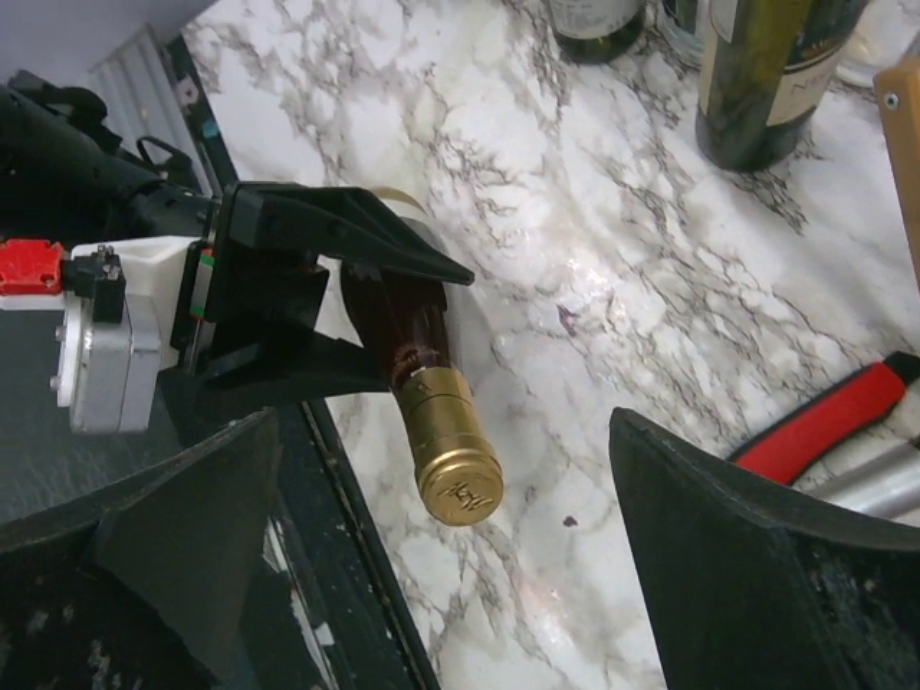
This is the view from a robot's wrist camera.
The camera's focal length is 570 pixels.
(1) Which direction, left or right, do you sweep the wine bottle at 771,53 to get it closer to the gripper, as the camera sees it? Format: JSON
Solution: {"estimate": "left"}
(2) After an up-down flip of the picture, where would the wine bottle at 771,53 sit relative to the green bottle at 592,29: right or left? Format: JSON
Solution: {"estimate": "right"}
